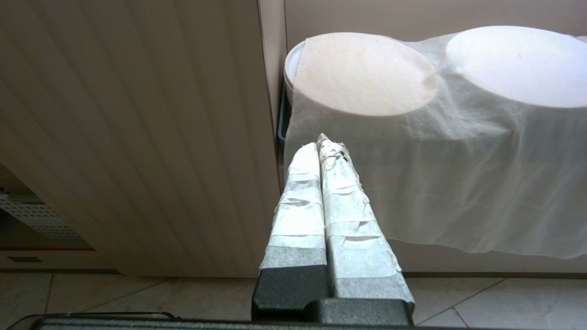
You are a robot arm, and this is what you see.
Distance, the point at (85, 14) to the point at (21, 122), in millimeters?
about 201 mm
Is the closed door @ (137, 137) or the point at (384, 181) the nearer one?
the closed door @ (137, 137)
Is the point at (563, 241) nearer the camera than the point at (85, 14) is?
nope
How far away from the viewer does the point at (504, 27) sit, in millimeters?
about 543 mm
What's the distance from my viewpoint to the point at (21, 122), in millimeters?
about 375 mm
Compare the depth of the point at (436, 290) and the point at (516, 103); which is closer to the camera?
the point at (516, 103)
